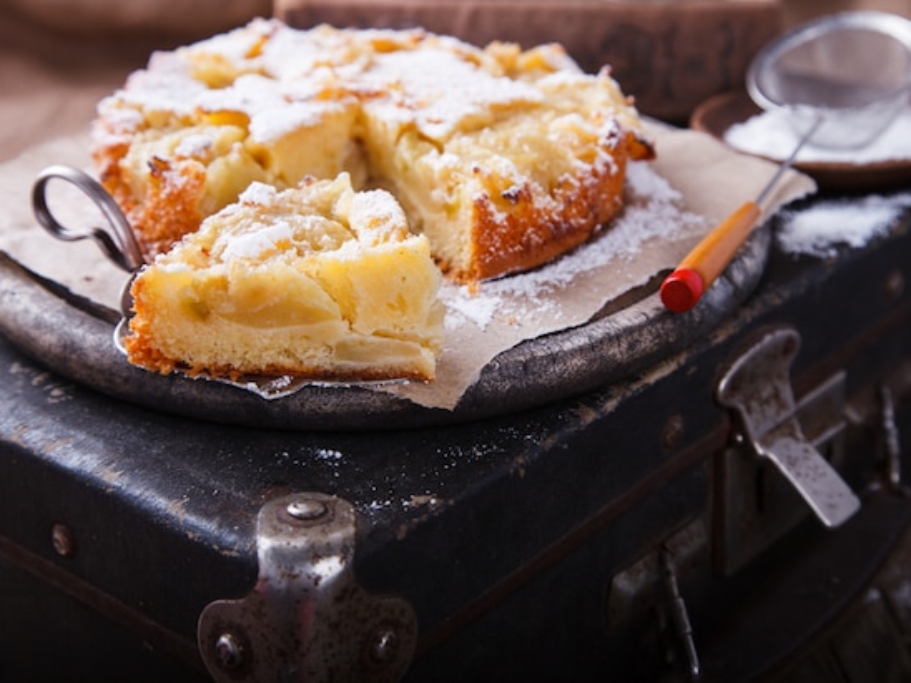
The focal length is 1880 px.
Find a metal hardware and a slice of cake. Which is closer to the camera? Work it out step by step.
Metal hardware: at (782, 424), depth ≈ 68.6 cm
Slice of cake: at (295, 289), depth ≈ 57.5 cm
Compare the depths: 57.5 < 68.6
Answer: slice of cake
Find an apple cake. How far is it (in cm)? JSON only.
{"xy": [378, 130], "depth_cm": 68.5}
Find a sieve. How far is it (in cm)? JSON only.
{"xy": [817, 108], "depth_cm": 76.7}
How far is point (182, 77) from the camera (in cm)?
72.6
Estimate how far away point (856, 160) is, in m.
0.76
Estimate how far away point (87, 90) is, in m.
0.99
